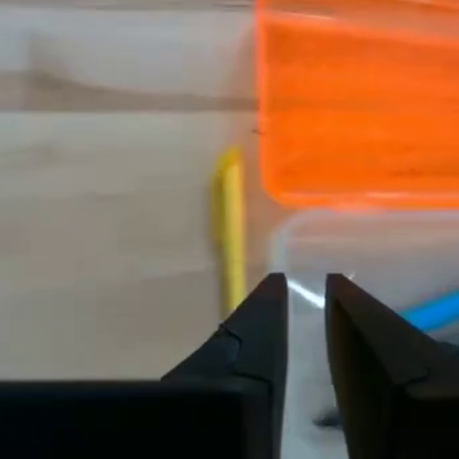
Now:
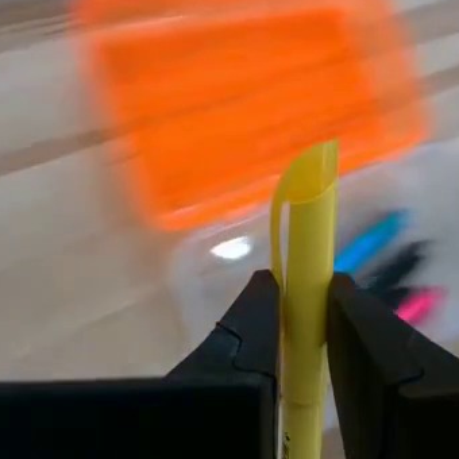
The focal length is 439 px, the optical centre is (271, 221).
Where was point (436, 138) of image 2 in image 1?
out of view
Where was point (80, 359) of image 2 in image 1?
[154, 303]
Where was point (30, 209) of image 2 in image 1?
[159, 149]
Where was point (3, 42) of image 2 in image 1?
[187, 3]
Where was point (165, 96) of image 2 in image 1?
[311, 86]
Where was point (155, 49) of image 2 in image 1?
[315, 42]
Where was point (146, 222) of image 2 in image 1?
[257, 195]
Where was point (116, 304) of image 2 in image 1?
[205, 263]
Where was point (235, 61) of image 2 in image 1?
[387, 73]
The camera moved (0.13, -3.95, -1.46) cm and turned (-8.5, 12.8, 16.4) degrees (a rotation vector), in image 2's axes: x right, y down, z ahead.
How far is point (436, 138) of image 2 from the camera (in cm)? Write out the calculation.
Same point in image 1: out of view, so can't triangulate
Depth ≈ 36.6 cm
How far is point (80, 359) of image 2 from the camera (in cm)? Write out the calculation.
Same point in image 1: (154, 303)
Lens distortion: small
Without the rotation = (154, 303) rotated by (8.5, -12.8, -16.4) degrees = (67, 287)
Disparity in y = 287 − 359 = -72 px
Pixels from centre = 287 − 221 = 66 px
Depth = (focal length × move down − pixels from centre × move ahead) ÷ disparity = (439 × (-3.95) − 66 × (-1.46)) ÷ (-72) = (-1734.05 − (-96.36)) ÷ (-72) = -1637.69 ÷ (-72) = 22.7 cm
